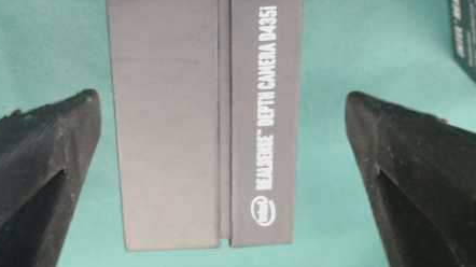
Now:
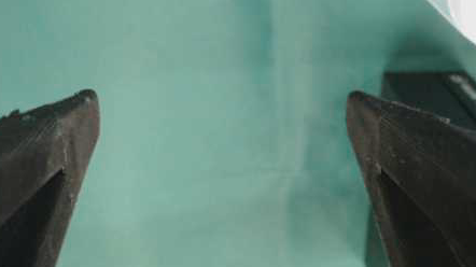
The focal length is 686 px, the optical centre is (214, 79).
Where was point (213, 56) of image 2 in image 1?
out of view
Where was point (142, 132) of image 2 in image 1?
out of view
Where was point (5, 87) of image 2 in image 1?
out of view
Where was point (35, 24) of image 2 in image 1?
out of view
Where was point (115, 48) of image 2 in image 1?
out of view
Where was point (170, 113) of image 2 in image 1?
out of view
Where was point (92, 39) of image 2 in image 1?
out of view
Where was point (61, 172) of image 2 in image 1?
on the gripper
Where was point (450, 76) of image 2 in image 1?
out of view
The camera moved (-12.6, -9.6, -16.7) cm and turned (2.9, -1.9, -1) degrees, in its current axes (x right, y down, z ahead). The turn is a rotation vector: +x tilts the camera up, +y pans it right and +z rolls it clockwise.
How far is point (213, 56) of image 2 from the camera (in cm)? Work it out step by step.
In image 1: out of view, so can't triangulate
Depth by eye ≈ 40.0 cm
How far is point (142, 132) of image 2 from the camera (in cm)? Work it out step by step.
In image 1: out of view, so can't triangulate
Depth by eye ≈ 41.7 cm
